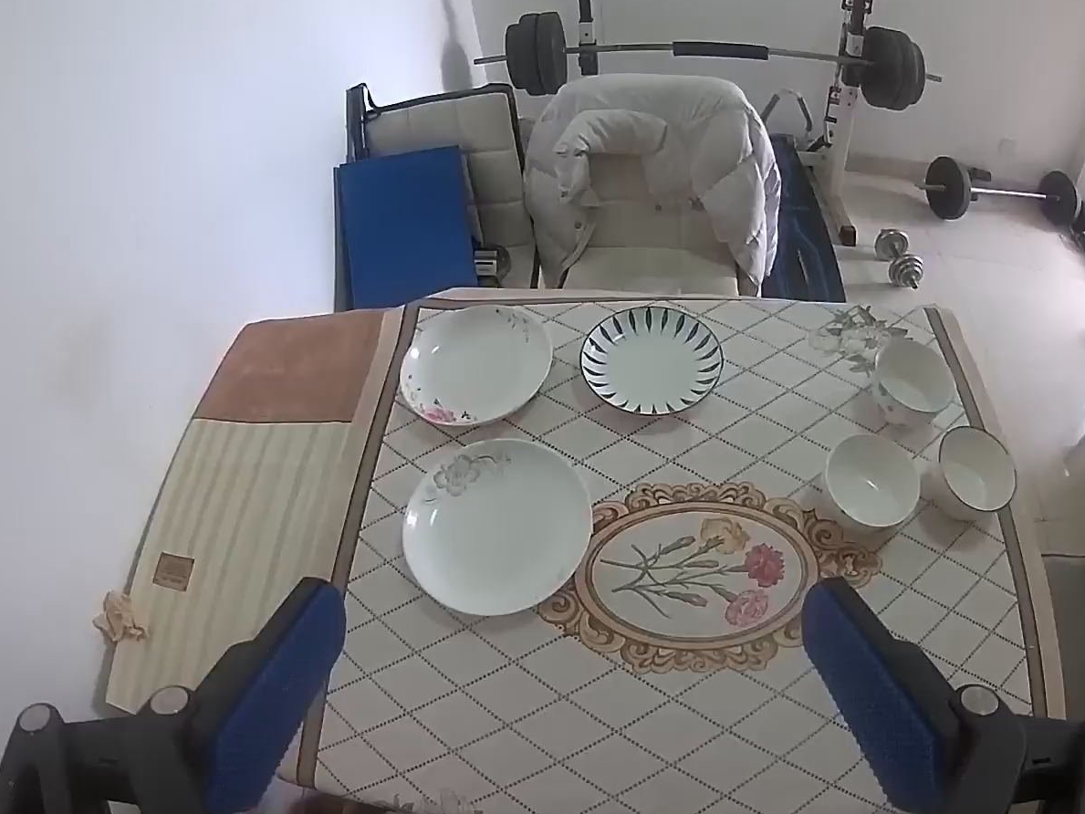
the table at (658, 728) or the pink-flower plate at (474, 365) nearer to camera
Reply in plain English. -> In the comparison between the table at (658, 728) and the pink-flower plate at (474, 365), the closer to the camera is the table.
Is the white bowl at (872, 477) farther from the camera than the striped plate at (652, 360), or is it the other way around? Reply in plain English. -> Of the white bowl at (872, 477) and the striped plate at (652, 360), the one farther from the camera is the striped plate.
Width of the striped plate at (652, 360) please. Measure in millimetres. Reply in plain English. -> The striped plate at (652, 360) is roughly 188 millimetres across.
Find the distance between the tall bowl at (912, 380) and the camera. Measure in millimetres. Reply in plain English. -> The tall bowl at (912, 380) is at a depth of 650 millimetres.
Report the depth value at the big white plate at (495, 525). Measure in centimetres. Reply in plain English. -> The big white plate at (495, 525) appears at a camera distance of 60.9 centimetres.
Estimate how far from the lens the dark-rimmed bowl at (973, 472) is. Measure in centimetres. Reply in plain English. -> The dark-rimmed bowl at (973, 472) appears at a camera distance of 55.6 centimetres.
